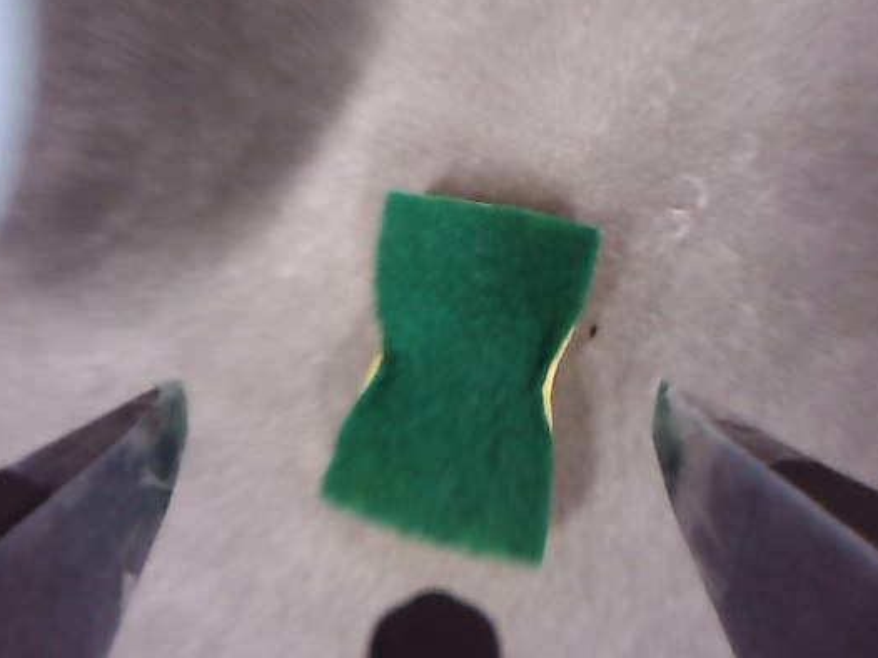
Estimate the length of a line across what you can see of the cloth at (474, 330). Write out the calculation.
Physical span ≈ 10.2 cm
Opposite edges: (428, 540), (503, 205)
Span in the image = √((503 − 428)² + (540 − 205)²) = 343 px
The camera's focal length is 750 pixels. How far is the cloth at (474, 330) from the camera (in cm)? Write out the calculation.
Distance = focal length × physical span / span in the image = 750 × 10.2 / 343 = 22.3 cm
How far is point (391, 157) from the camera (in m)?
0.273
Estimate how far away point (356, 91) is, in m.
0.279
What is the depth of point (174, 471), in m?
0.096
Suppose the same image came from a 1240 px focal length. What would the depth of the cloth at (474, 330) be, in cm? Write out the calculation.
Distance = focal length × physical span / span in the image = 1240 × 10.2 / 343 = 36.9 cm
